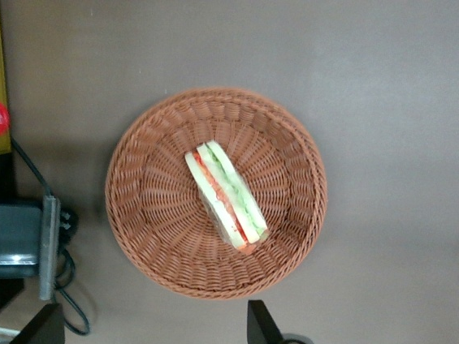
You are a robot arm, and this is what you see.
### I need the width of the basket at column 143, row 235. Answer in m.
0.288m

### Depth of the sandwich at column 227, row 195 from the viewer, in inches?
14.8in

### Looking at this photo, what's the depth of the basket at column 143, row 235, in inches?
18.4in

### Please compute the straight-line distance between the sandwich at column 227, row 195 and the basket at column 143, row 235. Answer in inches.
6.3in

